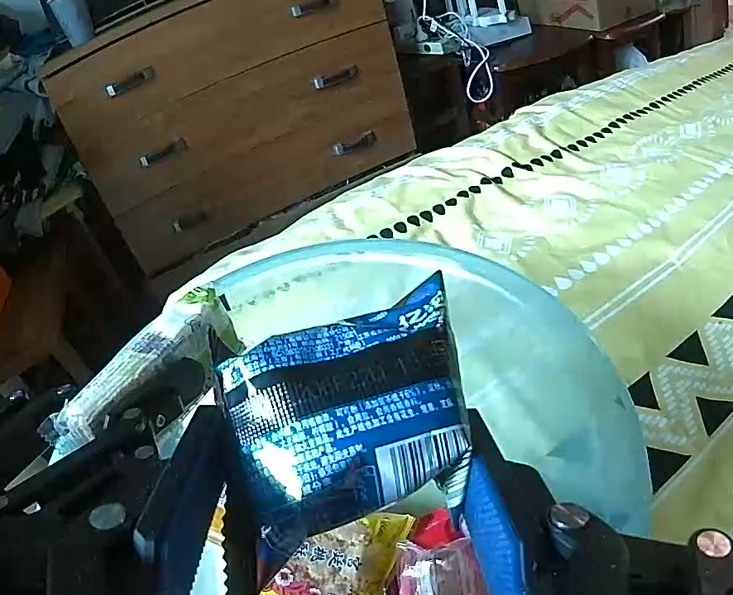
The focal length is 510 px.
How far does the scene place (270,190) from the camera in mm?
1138

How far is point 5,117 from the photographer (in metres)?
0.847

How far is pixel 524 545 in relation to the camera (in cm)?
7.4

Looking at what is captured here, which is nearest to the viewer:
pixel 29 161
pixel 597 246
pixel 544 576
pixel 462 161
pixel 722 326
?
pixel 544 576

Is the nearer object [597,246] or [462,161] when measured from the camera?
[597,246]

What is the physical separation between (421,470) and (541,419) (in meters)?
0.277

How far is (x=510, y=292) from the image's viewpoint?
0.279m

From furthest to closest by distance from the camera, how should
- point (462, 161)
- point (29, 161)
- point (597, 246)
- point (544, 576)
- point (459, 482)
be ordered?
1. point (29, 161)
2. point (462, 161)
3. point (597, 246)
4. point (459, 482)
5. point (544, 576)

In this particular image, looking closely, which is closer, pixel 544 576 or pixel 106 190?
pixel 544 576

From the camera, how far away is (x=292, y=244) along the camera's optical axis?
0.574 metres

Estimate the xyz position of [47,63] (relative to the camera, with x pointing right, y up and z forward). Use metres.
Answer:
(-0.623, 0.465, 0.778)

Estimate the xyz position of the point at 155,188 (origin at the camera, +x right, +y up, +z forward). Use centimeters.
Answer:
(-45.4, 23.5, 100.9)

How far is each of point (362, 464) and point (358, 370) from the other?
20 mm

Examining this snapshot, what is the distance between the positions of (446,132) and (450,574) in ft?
4.269

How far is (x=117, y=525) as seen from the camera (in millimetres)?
69

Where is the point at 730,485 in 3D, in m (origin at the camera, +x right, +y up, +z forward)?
(0.262, -0.134, 0.275)

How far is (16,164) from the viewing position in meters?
0.873

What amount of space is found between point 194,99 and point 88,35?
0.286 meters

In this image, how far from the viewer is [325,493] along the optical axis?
0.319 ft

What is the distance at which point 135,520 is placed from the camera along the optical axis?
0.071 m

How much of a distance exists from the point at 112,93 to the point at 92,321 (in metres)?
0.475

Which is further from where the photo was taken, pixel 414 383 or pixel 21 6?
pixel 21 6

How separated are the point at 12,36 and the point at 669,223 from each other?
1.332m
